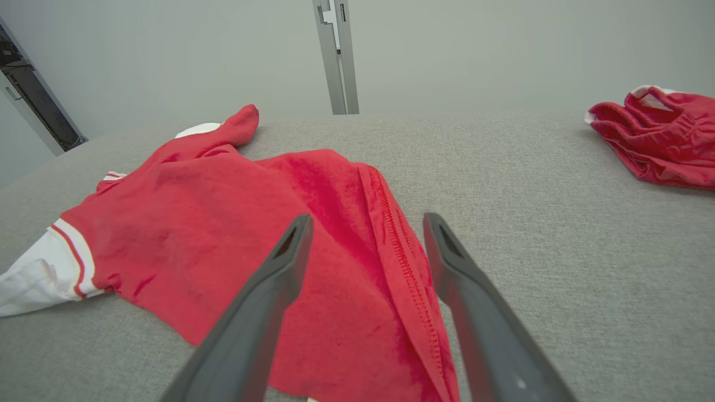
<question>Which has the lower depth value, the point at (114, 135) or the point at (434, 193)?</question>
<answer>The point at (434, 193), it seems.</answer>
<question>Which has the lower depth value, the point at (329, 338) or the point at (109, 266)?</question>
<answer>The point at (329, 338), it seems.</answer>
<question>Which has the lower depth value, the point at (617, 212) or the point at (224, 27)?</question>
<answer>The point at (617, 212), it seems.</answer>
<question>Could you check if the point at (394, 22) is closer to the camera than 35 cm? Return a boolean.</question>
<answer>False</answer>
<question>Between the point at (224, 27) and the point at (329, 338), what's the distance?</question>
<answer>My estimate is 80.9 cm.</answer>
